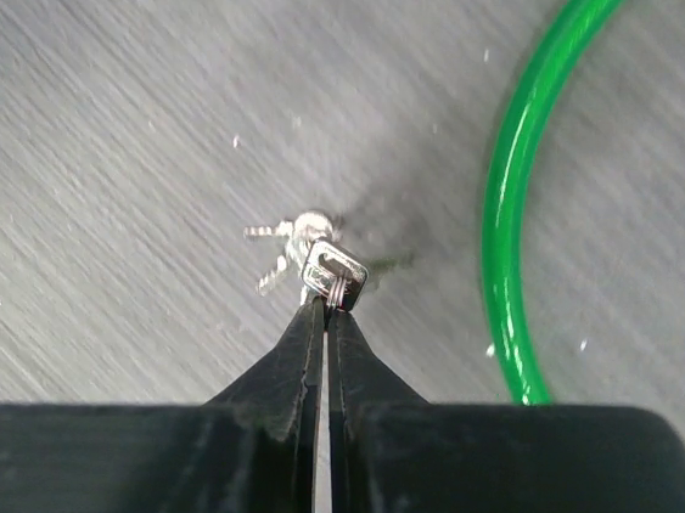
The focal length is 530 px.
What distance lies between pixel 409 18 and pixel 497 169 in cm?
5.3

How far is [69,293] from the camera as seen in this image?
0.213 meters

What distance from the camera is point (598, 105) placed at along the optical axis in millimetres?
157

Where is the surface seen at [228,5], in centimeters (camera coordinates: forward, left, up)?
(17.1, 3.7, 8.2)

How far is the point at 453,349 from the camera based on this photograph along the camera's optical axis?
18.6cm

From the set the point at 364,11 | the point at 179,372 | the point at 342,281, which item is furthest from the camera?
the point at 179,372

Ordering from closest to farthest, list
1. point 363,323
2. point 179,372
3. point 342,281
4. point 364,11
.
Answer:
point 342,281, point 364,11, point 363,323, point 179,372

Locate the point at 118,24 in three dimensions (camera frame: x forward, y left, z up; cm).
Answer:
(18.0, 7.7, 8.0)

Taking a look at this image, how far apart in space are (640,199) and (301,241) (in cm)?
10.9

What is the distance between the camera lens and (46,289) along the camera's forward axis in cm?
21.5

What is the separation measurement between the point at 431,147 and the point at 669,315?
94mm

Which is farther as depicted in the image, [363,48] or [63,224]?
[63,224]

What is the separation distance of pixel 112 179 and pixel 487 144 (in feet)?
0.444

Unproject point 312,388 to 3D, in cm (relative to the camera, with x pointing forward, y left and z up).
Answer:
(8.9, 0.5, -2.2)

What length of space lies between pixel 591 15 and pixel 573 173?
0.045 meters

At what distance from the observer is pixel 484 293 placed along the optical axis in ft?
0.562

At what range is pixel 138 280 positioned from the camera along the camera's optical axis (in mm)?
205

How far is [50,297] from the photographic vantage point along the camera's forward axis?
21.6 cm

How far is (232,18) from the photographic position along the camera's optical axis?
6.77 inches

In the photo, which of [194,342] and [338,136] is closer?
[338,136]

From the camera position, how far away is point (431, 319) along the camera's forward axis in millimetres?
185

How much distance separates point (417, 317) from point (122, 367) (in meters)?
0.125
